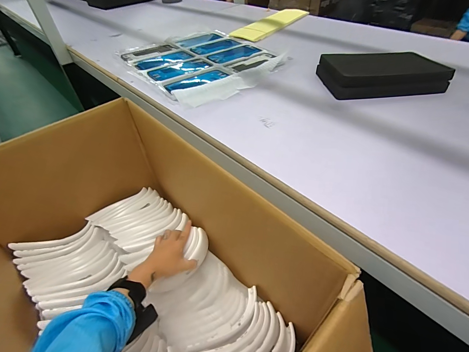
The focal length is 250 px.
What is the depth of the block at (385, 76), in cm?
57.6
